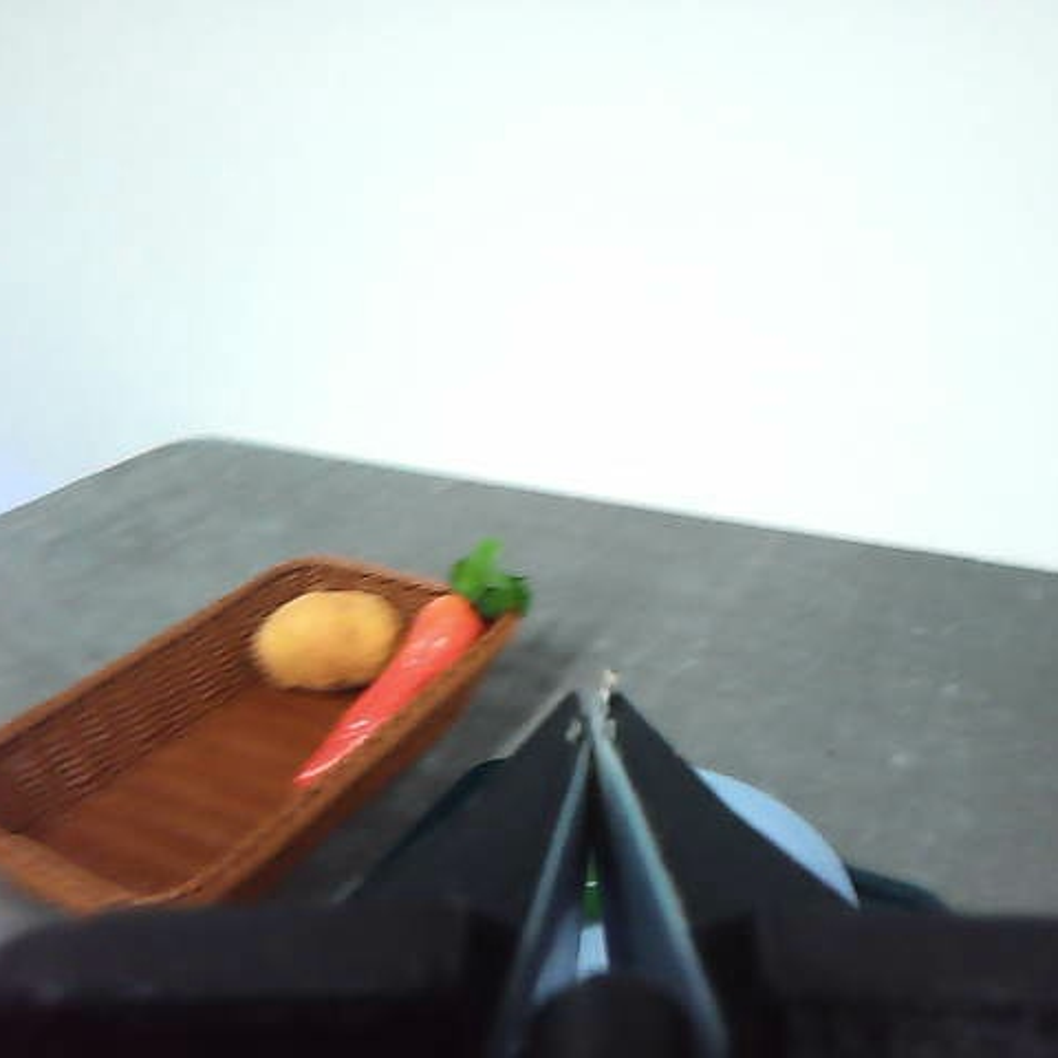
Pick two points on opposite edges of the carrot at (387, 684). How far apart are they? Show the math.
True size ~ 13.7 cm
Edges: (293, 779), (468, 605)
Apparent size = sqrt((468 - 293)**2 + (779 - 605)**2) = 247 px
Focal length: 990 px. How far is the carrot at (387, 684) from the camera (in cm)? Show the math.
Depth = focal length * true size / apparent size = 990 * 13.7 / 247 = 54.9 cm
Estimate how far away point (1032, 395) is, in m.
0.708
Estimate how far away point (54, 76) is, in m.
0.945
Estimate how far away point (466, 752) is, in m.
0.587
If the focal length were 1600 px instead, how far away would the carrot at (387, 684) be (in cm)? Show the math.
Depth = focal length * true size / apparent size = 1600 * 13.7 / 247 = 88.7 cm
